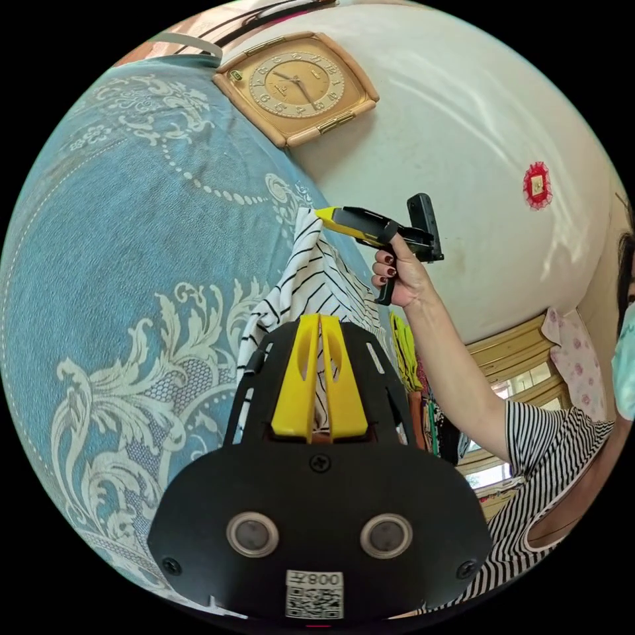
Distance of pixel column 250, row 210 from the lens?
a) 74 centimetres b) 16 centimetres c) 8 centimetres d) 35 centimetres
d
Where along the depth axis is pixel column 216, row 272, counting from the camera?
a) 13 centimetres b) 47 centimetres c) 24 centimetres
c
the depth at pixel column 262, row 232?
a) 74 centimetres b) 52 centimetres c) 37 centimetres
c
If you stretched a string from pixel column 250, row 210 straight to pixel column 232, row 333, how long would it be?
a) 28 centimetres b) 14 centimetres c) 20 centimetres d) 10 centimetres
a
